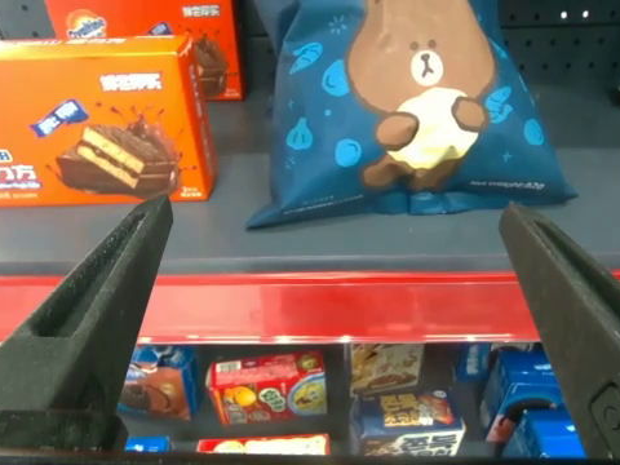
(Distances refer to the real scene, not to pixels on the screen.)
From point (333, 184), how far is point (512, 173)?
0.107 metres

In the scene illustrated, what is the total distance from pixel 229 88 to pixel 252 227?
0.694ft

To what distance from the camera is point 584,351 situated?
8.7cm

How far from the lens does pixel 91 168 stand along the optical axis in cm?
26.7

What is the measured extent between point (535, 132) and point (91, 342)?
255mm

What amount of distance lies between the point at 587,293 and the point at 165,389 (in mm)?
546

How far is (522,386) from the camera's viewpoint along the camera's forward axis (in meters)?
0.499

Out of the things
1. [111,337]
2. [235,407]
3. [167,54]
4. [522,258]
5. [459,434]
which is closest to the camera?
[111,337]

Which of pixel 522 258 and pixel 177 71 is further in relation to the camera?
pixel 177 71

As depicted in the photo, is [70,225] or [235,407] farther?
[235,407]

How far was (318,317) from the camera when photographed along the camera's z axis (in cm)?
23.9

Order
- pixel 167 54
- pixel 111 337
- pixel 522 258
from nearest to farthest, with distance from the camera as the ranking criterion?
pixel 111 337
pixel 522 258
pixel 167 54

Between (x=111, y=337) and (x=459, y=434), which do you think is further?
(x=459, y=434)

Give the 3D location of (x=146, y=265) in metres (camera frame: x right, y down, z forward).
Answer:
(-0.041, 0.008, 0.106)

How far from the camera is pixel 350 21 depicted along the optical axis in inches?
9.33

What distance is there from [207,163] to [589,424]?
248mm

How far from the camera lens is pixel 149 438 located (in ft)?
1.577

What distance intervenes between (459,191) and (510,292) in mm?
68

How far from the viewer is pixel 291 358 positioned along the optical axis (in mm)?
553

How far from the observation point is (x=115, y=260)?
95 millimetres

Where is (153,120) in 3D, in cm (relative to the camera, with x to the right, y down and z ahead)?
(-9.3, -6.7, 25.0)

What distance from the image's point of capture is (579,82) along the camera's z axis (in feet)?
1.543

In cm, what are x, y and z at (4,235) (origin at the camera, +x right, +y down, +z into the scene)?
(-19.0, 0.2, 25.7)
